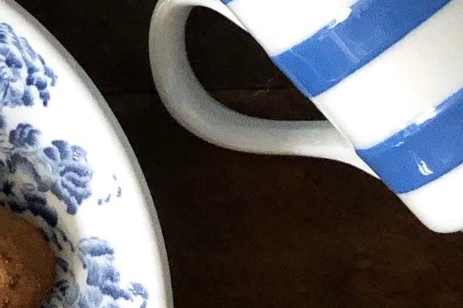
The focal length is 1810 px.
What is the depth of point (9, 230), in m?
0.350
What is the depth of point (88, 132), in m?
0.342
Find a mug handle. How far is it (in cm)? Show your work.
Pixel: (207, 108)
Edges: (153, 24), (375, 175)
Span in the image = √((375 - 153)² + (175 - 24)²) = 268 px
Physical span ≈ 4.9 cm
Depth = focal length · physical span / span in the image = 1810 · 4.9 / 268 = 33.1 cm
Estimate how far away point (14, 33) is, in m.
0.345
